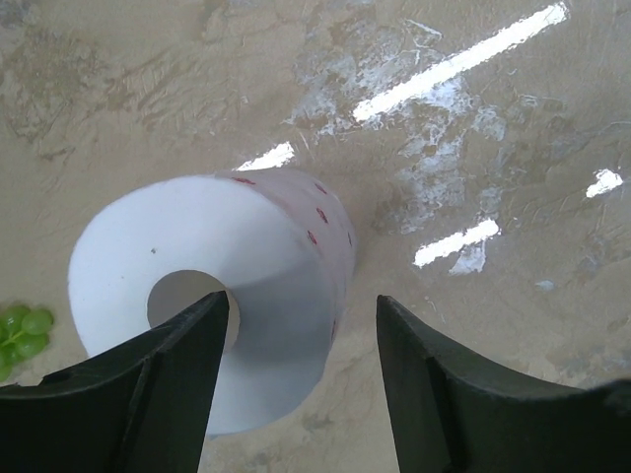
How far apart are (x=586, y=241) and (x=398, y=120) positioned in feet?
0.44

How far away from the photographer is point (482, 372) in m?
0.08

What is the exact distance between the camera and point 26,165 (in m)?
0.28

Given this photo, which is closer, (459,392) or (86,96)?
(459,392)

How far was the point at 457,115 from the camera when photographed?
0.733 feet

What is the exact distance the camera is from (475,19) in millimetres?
212

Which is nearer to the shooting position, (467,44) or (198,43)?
(467,44)

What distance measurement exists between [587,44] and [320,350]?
0.21 metres

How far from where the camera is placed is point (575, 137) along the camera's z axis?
21.6 cm

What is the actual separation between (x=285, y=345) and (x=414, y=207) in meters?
0.13

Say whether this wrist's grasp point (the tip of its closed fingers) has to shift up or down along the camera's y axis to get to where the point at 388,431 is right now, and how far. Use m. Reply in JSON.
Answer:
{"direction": "down", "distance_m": 0.112}

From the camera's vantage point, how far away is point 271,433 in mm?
289

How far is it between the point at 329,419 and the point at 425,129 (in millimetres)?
210

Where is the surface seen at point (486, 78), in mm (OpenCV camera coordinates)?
(94, -92, 217)

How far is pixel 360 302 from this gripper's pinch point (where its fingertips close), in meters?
0.11

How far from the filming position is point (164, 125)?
253mm

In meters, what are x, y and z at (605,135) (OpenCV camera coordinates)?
(0.159, -0.058, 0.213)

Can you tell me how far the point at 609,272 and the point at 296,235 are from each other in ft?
0.67

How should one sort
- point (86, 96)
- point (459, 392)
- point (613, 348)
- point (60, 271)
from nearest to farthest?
point (459, 392) < point (613, 348) < point (86, 96) < point (60, 271)

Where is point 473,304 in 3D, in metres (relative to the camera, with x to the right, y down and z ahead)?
(0.097, 0.041, 0.244)

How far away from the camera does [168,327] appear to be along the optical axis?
104mm

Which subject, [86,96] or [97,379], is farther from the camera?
[86,96]

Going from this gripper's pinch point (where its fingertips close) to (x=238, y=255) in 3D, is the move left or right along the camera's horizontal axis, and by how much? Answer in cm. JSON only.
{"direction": "left", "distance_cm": 2.2}

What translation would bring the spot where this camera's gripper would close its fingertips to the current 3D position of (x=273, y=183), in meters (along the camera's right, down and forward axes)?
(-0.012, -0.048, 0.011)

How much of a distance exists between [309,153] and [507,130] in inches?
4.62

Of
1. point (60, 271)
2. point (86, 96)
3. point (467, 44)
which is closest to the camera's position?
point (467, 44)

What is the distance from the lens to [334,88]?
23.1 centimetres
